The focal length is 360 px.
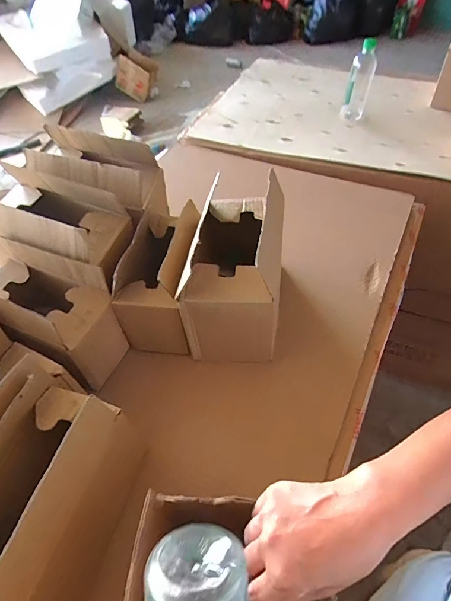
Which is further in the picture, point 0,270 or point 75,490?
point 0,270

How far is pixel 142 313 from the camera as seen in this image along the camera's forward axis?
535 millimetres

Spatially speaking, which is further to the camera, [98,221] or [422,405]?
[422,405]

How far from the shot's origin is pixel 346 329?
0.693m

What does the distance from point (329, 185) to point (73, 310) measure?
67.3 centimetres

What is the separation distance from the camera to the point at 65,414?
1.338ft

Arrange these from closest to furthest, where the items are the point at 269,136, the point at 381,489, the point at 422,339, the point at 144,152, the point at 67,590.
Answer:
the point at 381,489
the point at 67,590
the point at 144,152
the point at 269,136
the point at 422,339

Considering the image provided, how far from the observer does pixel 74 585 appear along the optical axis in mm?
384

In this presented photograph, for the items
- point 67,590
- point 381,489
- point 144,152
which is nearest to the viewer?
point 381,489

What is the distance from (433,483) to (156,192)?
2.095ft

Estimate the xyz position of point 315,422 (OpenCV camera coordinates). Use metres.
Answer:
(0.173, 0.236, 0.689)

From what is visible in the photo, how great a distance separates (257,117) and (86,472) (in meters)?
1.113

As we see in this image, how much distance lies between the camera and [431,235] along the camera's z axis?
3.207ft

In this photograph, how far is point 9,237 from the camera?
531 mm

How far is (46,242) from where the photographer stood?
0.519 metres

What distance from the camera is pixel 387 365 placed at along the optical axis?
4.401 ft

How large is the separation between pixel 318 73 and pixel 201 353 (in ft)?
4.146

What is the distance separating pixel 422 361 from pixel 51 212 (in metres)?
1.265

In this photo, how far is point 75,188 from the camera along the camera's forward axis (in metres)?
0.566

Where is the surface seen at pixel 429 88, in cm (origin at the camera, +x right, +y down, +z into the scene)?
(78.0, -81.1, 136.2)

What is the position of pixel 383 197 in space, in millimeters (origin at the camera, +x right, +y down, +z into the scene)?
(375, -245, 849)

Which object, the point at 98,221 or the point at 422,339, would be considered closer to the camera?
the point at 98,221

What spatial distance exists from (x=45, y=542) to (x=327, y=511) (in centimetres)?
27.4
